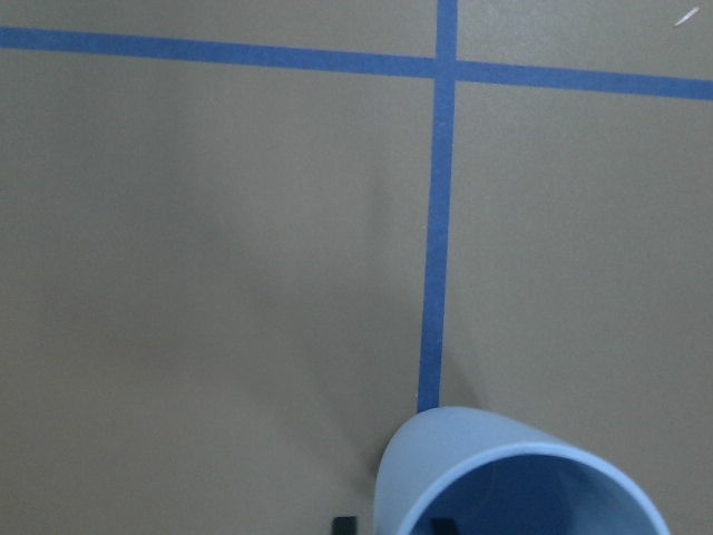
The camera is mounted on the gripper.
1. depth of the spot at (x=256, y=428)
Tell me briefly.
Somewhere near 23.7 cm.
2. Is the spot at (x=586, y=401) less than 10 cm from the camera? (yes/no)
no
3. Depth of the spot at (x=248, y=441) from the viewer? Tell me briefly.
Maybe 23.6 cm.
4. Estimate depth: the spot at (x=660, y=311). Answer in a sentence.
It's about 24.8 cm away.
5. What depth does the camera see the spot at (x=662, y=441) at? Tell me briefly.
Somewhere near 24.5 cm.
6. depth from camera for the spot at (x=86, y=134)
Answer in a sentence.
That's 24.1 cm.
